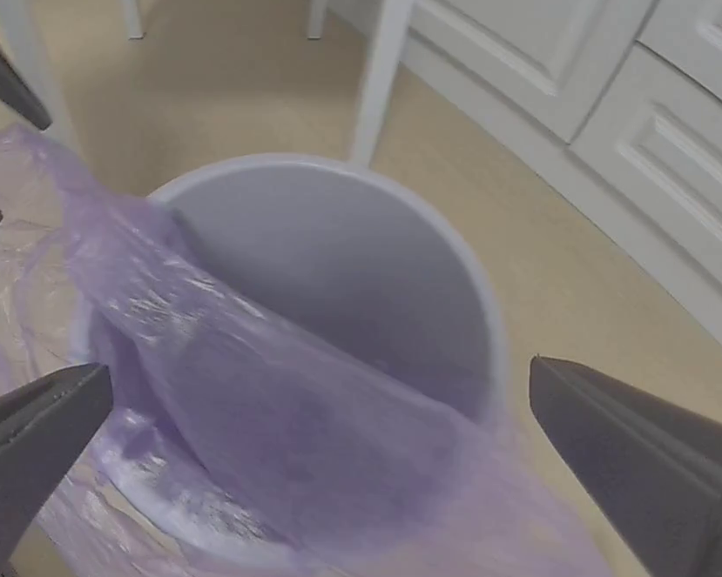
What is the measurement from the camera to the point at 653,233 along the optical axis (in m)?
0.56

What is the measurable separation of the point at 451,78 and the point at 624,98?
0.29m

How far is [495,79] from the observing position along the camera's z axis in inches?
23.41

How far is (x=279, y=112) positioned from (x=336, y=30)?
10.51 inches

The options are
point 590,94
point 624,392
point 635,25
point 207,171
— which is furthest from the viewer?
point 590,94

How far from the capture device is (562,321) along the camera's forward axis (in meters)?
0.55

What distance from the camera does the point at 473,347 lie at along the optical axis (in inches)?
10.48

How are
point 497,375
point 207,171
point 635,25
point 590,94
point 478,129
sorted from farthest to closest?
point 478,129, point 590,94, point 635,25, point 207,171, point 497,375

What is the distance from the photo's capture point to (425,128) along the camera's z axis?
665 millimetres

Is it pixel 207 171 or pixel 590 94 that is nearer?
pixel 207 171

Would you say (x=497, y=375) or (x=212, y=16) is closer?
(x=497, y=375)

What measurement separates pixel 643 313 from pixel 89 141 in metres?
0.79

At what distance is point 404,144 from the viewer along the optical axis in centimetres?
63.9

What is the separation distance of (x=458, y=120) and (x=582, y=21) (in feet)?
0.87

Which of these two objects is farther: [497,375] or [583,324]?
[583,324]

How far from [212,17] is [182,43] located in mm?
102

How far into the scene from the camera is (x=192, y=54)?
649 millimetres

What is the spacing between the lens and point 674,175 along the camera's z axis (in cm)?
48.3

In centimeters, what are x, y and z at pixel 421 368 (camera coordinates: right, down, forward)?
(4.2, 5.6, 32.6)

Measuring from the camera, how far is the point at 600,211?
0.61 m

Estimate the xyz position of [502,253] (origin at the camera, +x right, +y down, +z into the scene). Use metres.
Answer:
(0.182, -0.039, 0.581)

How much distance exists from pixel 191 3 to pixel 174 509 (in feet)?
2.87

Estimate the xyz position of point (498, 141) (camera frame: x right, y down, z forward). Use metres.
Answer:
(0.222, -0.221, 0.676)
